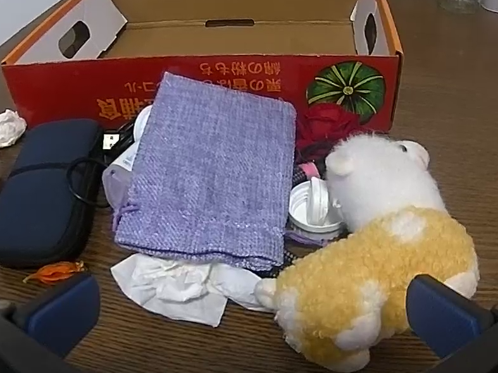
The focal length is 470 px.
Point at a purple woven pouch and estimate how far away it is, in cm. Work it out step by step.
Pixel: (213, 164)
Opposite edges: (136, 158), (287, 195)
Apparent size = √((287 − 136)² + (195 − 158)²) = 155 px
Real size ≈ 9.3 cm
Distance from the camera = focal length × real size / apparent size = 470 × 9.3 / 155 = 28.2 cm
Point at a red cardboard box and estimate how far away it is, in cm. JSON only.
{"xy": [301, 36], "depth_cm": 51.5}
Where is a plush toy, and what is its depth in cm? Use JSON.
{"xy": [340, 299], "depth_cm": 19.4}
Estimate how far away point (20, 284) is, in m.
0.270
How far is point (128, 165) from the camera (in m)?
0.279
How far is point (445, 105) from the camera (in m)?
0.397
